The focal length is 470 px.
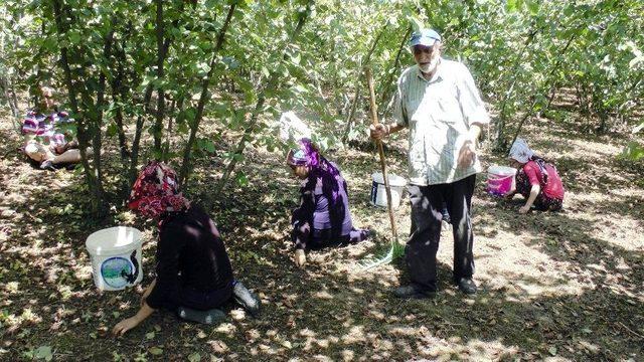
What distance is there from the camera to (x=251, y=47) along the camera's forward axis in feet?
14.3

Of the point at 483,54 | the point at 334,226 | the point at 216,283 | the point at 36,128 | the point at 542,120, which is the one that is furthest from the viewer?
the point at 542,120

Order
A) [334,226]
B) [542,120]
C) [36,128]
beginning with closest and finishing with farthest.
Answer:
[334,226] < [36,128] < [542,120]

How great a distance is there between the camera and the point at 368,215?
5.86 metres

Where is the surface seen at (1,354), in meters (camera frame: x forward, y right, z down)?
(3.20, -2.18, 1.18)

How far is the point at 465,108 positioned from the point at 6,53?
6385 millimetres

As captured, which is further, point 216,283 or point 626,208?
point 626,208

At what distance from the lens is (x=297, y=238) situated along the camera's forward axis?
4734 mm

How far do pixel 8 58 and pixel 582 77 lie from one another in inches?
512

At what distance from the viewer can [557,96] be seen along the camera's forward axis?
63.9ft

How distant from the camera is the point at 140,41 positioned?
4.48m

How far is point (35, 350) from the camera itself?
128 inches

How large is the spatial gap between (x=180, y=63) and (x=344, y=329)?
2508mm

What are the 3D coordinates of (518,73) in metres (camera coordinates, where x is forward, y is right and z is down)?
(8.71, 3.64, -1.98)

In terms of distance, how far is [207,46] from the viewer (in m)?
3.70

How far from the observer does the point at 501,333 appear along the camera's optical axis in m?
3.71

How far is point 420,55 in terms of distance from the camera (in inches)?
144

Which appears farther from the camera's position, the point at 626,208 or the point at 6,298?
the point at 626,208

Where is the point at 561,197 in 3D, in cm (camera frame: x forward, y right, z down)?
(632, 322, 22)

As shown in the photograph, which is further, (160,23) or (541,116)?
(541,116)

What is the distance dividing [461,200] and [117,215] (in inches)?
141

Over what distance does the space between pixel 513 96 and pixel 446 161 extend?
20.9 feet

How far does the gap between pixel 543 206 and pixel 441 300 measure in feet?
10.00
